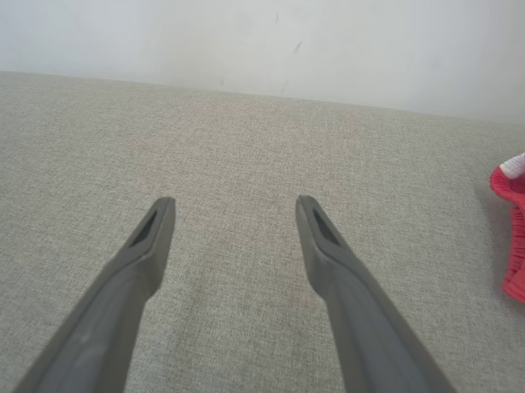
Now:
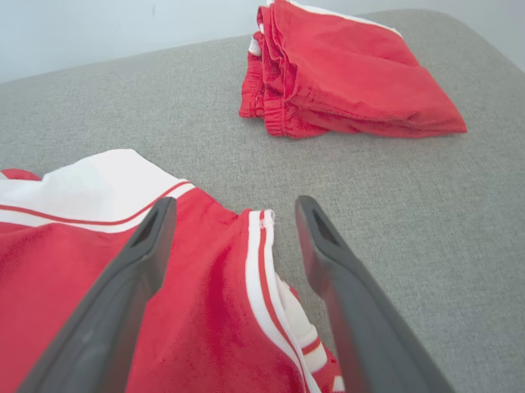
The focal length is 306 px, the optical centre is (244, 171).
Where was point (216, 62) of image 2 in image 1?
[410, 151]
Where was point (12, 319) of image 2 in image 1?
out of view
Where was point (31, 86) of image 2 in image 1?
[143, 101]
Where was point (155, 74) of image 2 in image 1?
[319, 142]
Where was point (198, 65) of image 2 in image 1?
[384, 149]
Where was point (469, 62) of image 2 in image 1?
out of view
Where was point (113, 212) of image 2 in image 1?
out of view
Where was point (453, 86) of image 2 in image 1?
out of view
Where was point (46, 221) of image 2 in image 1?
out of view
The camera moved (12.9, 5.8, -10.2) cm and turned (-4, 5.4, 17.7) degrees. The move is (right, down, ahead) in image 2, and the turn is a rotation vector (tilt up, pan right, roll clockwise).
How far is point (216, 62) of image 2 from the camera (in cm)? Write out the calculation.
In image 1: (410, 151)
Lens distortion: small
With the camera's turn undone = (410, 151) rotated by (4, -5.4, -17.7) degrees = (360, 87)
Disparity in x = 360 - 216 = 144 px
Pixels from centre = 360 - 244 = 116 px
Depth = (focal length * move right - pixels from centre * move ahead) / disparity = (306 * 12.9 - 116 * (-10.2)) / 144 = (3947.4 - (-1183.2)) / 144 = 5130.6 / 144 = 35.6 cm
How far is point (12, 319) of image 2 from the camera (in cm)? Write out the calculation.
In image 1: out of view, so can't triangulate
Depth ~ 15.6 cm
